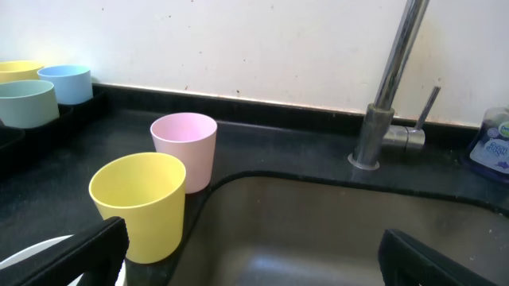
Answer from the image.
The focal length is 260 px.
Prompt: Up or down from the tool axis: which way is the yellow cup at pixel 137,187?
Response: down

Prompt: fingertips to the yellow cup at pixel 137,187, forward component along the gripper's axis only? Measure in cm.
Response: roughly 13.5 cm

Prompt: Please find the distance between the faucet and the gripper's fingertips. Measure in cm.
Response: roughly 33.1 cm

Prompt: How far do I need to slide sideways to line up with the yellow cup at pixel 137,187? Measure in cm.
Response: 11.8 cm to the left

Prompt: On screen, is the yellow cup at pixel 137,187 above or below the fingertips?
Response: above

